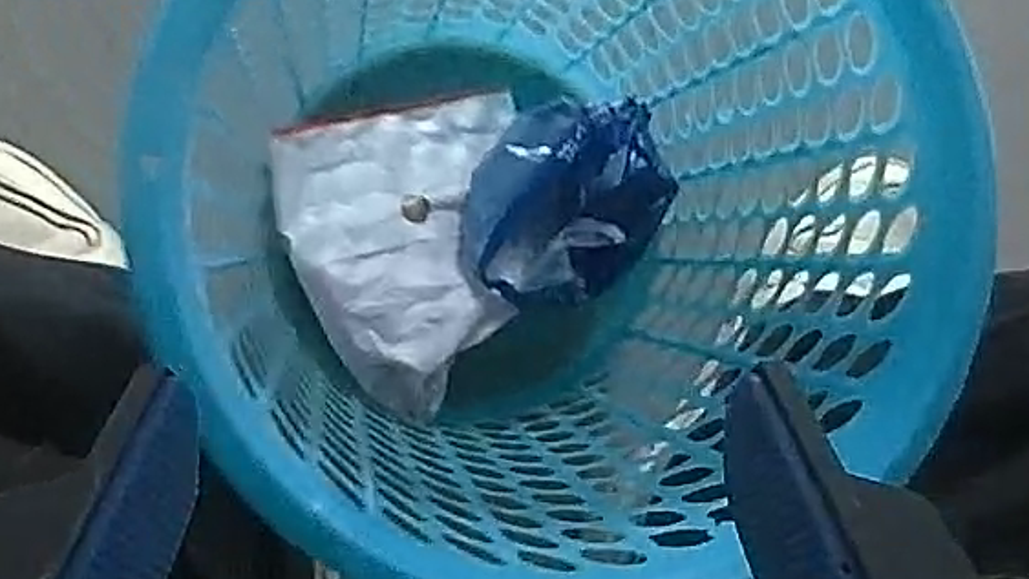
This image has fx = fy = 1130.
1. Compared with the crumpled silvery white wrapper at 381,236, is the pale shoe further right or left in the photo?
Left.
2. Toward which side of the frame must the scrunched blue wrapper at 567,200 be moved to get to the crumpled silvery white wrapper at 381,236? Say left or right.
Left.
3. Is the width of the scrunched blue wrapper at 567,200 larger than 5 cm?
Yes.
